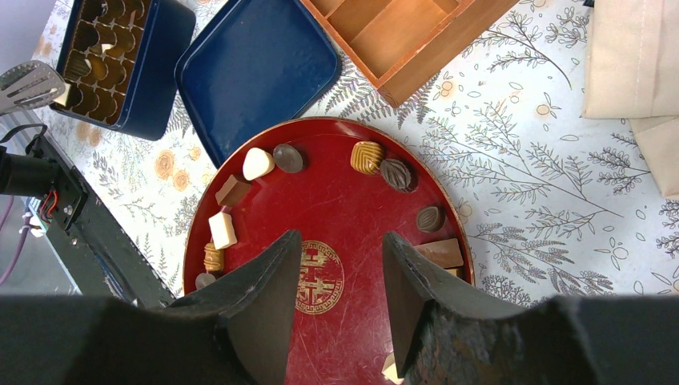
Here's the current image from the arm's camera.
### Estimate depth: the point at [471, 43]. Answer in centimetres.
It's 29.4 centimetres away.

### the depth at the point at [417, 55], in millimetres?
Its depth is about 269 millimetres.

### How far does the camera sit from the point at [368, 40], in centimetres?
Its depth is about 33.2 centimetres.

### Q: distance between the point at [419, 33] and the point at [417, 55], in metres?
That's roughly 0.058 metres.

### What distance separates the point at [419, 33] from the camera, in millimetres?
Its depth is about 312 millimetres.

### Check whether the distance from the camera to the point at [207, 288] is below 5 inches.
yes

